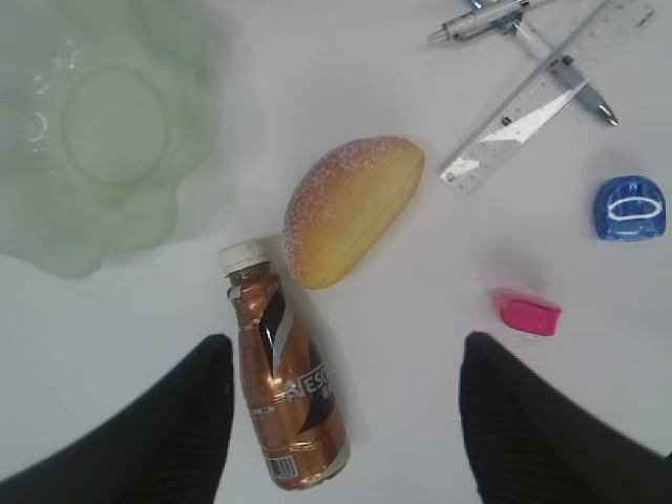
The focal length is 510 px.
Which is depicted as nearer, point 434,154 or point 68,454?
point 68,454

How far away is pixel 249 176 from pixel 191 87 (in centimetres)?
7.8

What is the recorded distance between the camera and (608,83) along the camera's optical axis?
32.9 cm

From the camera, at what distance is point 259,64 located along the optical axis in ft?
1.244

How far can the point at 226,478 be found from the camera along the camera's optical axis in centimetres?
40.6

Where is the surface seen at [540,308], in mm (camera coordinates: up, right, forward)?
(-44, 123, 315)

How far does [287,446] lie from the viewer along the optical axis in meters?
0.329

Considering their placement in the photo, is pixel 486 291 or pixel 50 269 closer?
pixel 486 291

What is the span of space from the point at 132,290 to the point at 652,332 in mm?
373

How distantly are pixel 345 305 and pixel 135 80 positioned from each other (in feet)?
0.763

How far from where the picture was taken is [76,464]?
0.230ft

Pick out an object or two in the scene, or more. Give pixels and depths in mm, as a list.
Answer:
- bottle (289,390): 330 mm

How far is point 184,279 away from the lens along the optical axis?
0.402 m

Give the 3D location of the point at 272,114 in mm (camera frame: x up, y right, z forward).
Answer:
(88, -48, 379)

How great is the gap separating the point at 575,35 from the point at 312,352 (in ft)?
0.871

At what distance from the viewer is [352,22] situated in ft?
1.189

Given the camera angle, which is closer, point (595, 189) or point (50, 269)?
point (595, 189)

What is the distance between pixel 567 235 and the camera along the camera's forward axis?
0.341m
